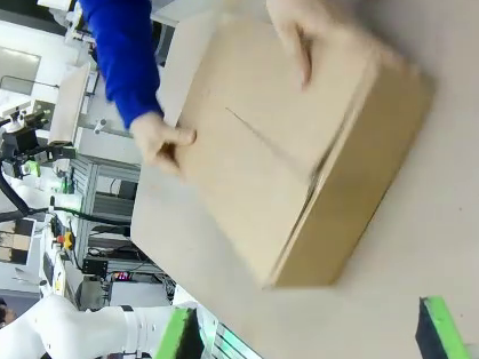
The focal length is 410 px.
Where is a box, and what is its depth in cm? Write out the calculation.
Position in the image: (290, 165)
Endpoints: (245, 260), (329, 43)
Size in the image = √((329 − 245)² + (260 − 43)²) = 233 px
Real size ≈ 25.2 cm
Depth = focal length × real size ÷ size in the image = 410 × 25.2 ÷ 233 = 44.3 cm
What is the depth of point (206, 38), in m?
0.860
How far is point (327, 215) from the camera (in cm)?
41.7
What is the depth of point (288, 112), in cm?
44.0
